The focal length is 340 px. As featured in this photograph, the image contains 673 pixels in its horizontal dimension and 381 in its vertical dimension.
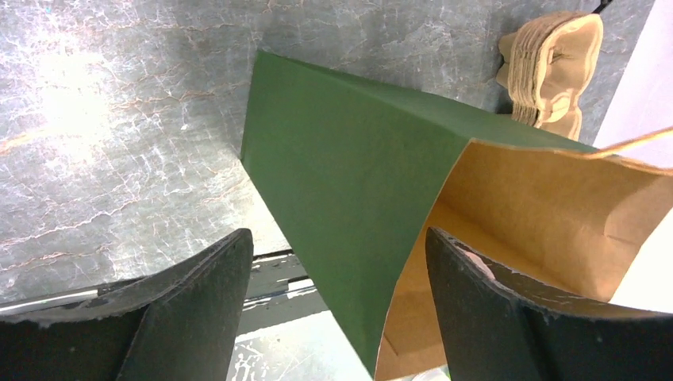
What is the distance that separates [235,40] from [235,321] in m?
0.267

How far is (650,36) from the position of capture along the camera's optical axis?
0.594 m

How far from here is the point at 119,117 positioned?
0.293 meters

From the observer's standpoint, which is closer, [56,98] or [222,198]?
[56,98]

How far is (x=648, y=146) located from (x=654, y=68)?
13.6cm

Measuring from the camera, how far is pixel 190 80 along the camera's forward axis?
30.6 cm

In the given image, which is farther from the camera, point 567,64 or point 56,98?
point 567,64

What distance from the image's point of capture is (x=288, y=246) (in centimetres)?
43.5

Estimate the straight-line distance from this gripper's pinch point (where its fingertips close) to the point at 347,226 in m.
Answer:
0.018

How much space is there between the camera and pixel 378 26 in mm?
365

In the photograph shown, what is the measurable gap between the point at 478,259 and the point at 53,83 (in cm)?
32.7

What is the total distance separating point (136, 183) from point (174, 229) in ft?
0.205

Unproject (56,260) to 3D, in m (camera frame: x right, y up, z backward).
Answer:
(-0.267, -0.065, -0.318)

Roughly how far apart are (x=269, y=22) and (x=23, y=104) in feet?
0.674

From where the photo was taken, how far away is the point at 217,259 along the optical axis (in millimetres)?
105

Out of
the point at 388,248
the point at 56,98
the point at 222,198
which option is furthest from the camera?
the point at 222,198

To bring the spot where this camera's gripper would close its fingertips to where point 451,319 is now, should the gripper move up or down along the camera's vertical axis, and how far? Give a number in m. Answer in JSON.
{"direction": "down", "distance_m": 0.023}

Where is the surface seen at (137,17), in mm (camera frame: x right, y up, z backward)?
(-162, 138, -270)

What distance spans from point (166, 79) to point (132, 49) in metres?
0.032

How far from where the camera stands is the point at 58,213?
30.2 cm

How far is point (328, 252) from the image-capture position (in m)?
0.180

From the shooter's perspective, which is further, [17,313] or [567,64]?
[567,64]

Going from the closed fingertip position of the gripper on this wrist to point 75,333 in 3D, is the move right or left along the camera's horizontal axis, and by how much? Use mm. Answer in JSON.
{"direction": "left", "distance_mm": 37}

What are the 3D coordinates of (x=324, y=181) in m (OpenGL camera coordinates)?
(-0.009, 0.006, -0.190)

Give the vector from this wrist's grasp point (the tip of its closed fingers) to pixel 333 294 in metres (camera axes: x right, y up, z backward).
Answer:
(-0.002, -0.033, -0.022)

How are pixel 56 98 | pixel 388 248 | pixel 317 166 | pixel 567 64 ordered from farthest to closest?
1. pixel 567 64
2. pixel 56 98
3. pixel 317 166
4. pixel 388 248

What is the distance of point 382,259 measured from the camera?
14.3 centimetres
